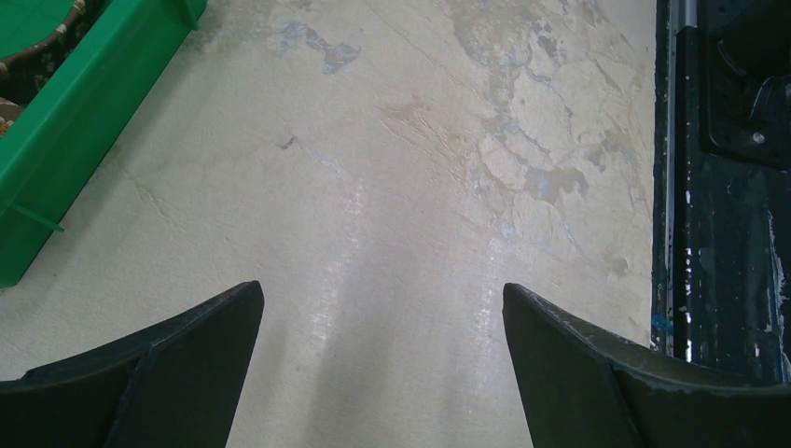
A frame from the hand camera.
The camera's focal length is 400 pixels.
Determine the axial distance between the fingertips and the black rail @ [728, 187]. Measure in mm. Answer: 140
how far is the black rail @ [728, 187] off the gripper centerline, left or right, in mm? Positive means right. Answer: 252
